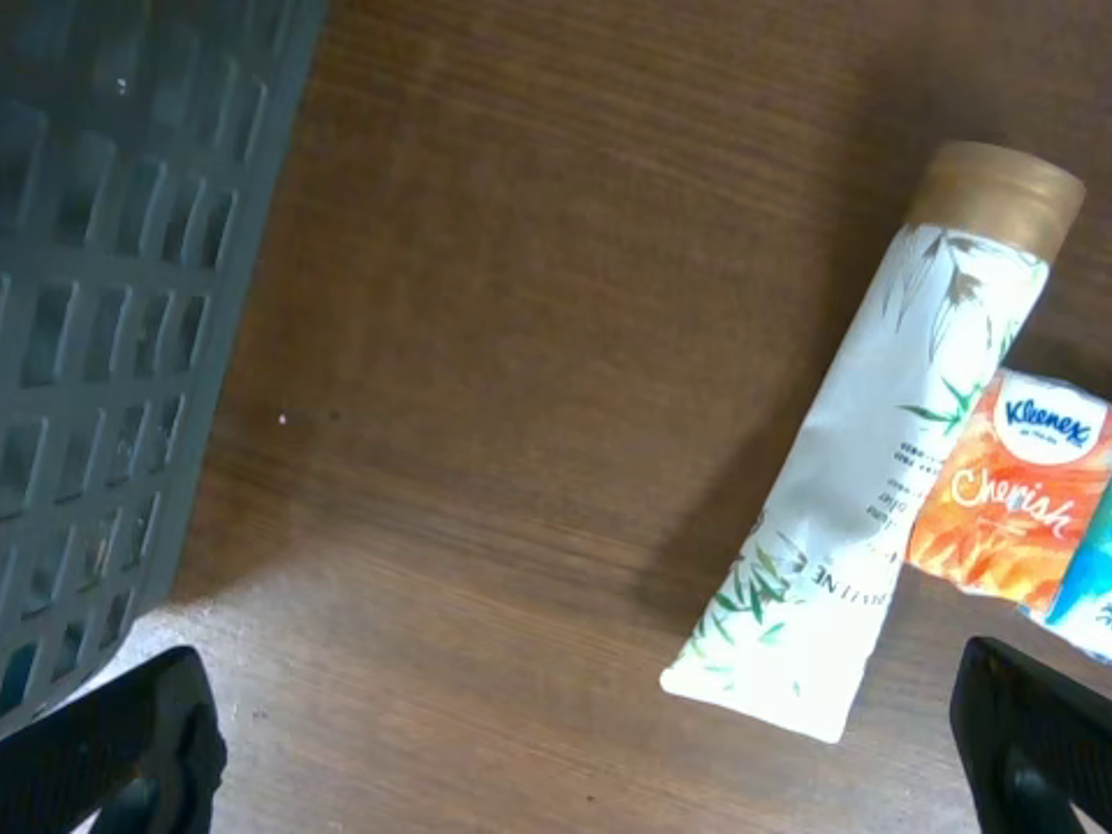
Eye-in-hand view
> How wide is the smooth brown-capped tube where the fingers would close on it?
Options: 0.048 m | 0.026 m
0.026 m
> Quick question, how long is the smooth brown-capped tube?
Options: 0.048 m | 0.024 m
0.048 m
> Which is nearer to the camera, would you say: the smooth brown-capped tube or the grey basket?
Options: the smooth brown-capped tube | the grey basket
the grey basket
